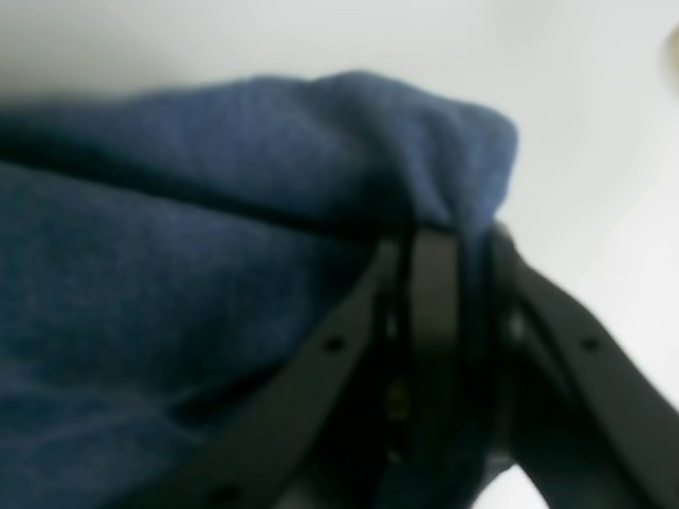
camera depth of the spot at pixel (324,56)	13.4 in
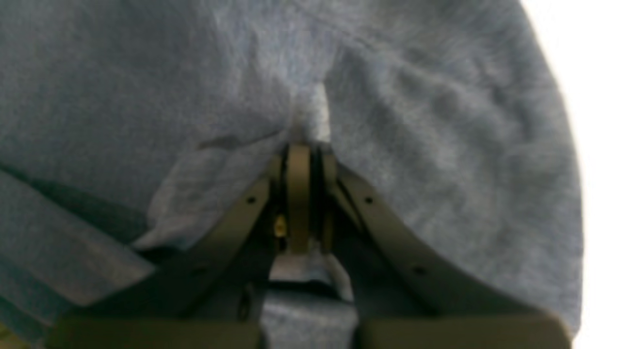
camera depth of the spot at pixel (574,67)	6.7 in
